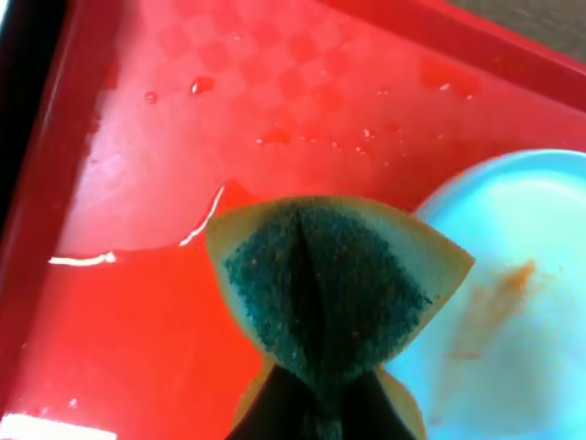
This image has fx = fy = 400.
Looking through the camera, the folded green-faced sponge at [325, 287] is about 3.0 in away.
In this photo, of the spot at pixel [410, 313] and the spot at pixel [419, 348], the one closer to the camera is the spot at pixel [410, 313].
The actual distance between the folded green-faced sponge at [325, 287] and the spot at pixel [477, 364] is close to 6.3 in.
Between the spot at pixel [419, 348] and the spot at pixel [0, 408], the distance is 7.3 in.
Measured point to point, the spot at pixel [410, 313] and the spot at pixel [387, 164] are 4.8 in apart.
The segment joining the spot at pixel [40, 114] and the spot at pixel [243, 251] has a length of 5.4 in.
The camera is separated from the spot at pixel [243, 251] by 3.0 in.
